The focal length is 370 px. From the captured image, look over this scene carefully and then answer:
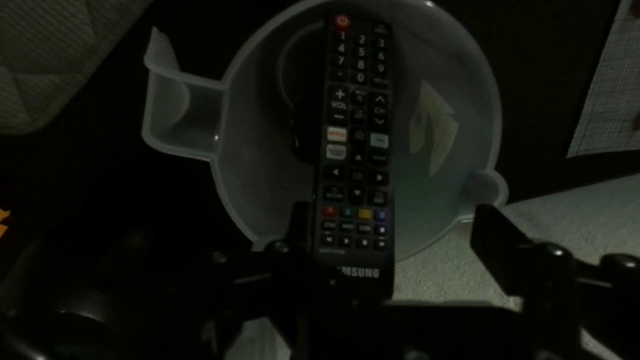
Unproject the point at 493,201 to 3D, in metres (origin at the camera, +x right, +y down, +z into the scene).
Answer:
(0.081, 0.010, 0.173)

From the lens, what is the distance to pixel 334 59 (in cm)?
20.4

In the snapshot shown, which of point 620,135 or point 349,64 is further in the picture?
point 620,135

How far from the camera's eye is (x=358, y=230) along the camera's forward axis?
18.0 cm

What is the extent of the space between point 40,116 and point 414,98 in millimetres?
247

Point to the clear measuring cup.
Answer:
(260, 165)

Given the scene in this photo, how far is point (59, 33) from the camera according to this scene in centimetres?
21.6

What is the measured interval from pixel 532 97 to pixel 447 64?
0.145m

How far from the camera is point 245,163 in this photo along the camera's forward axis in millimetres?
196

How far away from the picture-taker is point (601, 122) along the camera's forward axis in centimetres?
29.8

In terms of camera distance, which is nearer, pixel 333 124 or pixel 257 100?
pixel 333 124

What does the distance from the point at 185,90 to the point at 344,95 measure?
84mm

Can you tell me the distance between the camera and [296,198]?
22.6 centimetres

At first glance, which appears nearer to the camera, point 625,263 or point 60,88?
point 625,263

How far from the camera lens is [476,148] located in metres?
0.177

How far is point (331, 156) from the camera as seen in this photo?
0.616 ft

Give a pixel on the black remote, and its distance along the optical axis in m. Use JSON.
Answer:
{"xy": [358, 150], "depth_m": 0.191}

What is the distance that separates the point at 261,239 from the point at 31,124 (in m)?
0.206

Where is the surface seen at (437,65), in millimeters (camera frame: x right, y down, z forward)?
(61, -61, 193)
